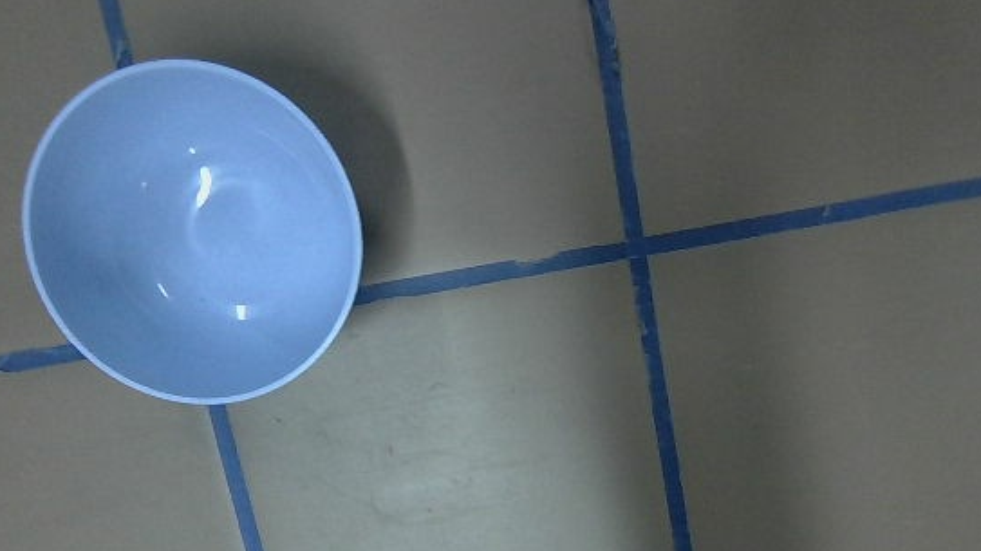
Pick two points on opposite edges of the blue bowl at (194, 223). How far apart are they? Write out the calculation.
Actual span ≈ 14.7 cm
Edge pixels: (192, 62), (192, 401)
Span in pixels = 401 − 62 = 339 px
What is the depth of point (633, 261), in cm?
44.3
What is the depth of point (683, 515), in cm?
47.2
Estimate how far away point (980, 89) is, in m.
0.427
